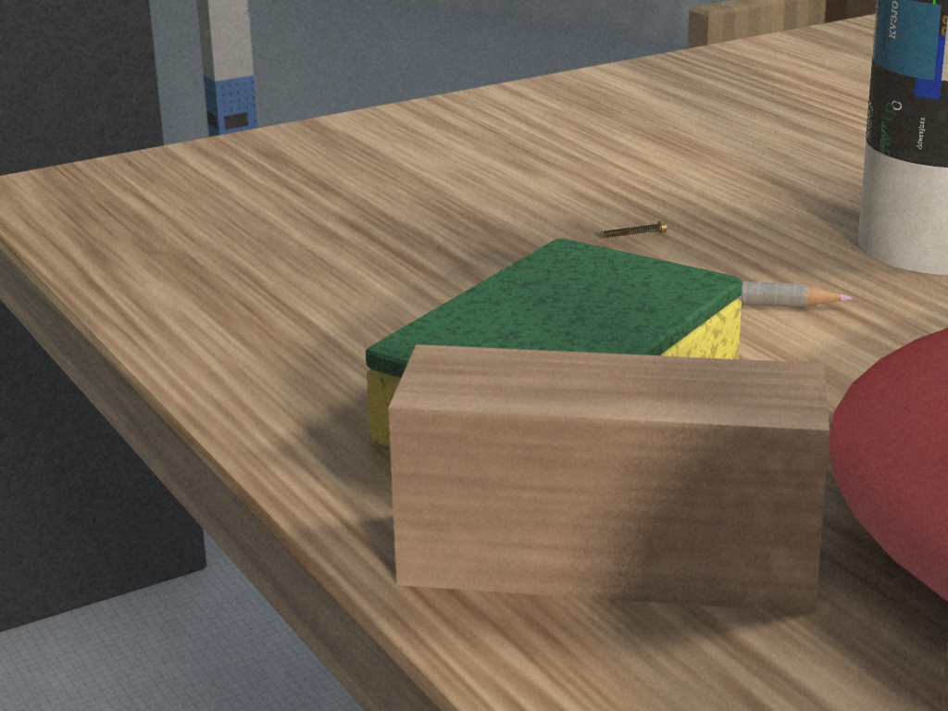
Of the two, the bolt at x=638, y=230 and the block at x=610, y=476, the one nearest the camera is the block.
The extra depth of pixel x=76, y=652 over pixel x=935, y=533 is 114.3 centimeters.
As the crow flies, the bolt at x=638, y=230 to pixel x=76, y=652 is 106.4 centimeters.
